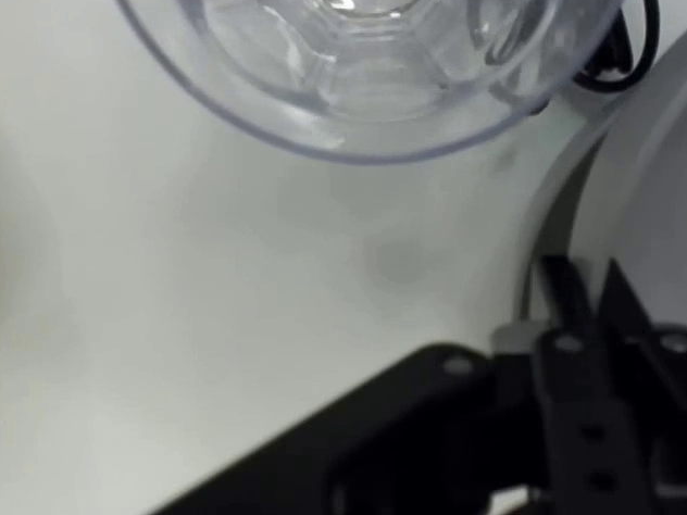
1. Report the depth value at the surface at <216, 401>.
approx. 32.9 centimeters
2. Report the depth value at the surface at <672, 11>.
approx. 27.4 centimeters
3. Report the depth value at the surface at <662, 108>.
approx. 14.2 centimeters
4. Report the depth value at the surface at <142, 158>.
approx. 30.0 centimeters
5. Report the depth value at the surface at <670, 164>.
approx. 20.3 centimeters
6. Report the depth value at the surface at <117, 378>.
approx. 32.7 centimeters
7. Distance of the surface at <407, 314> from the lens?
approx. 31.5 centimeters
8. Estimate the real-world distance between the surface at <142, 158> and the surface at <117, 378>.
approx. 8.9 centimeters
